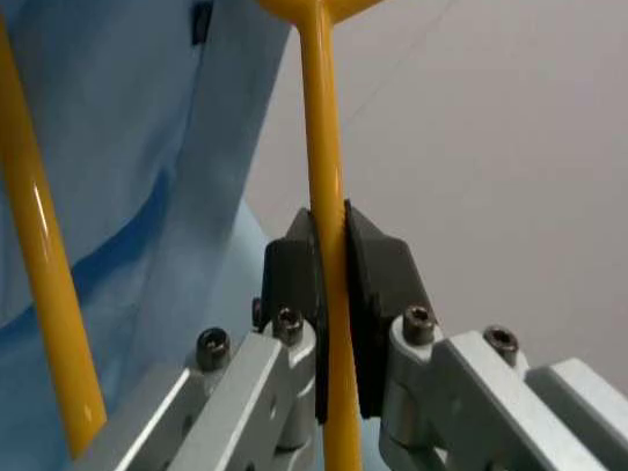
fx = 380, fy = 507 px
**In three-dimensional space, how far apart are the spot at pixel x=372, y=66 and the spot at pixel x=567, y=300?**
About 43.4 cm

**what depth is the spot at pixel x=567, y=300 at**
About 61.4 cm

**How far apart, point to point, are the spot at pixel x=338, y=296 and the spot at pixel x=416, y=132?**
About 59.4 cm

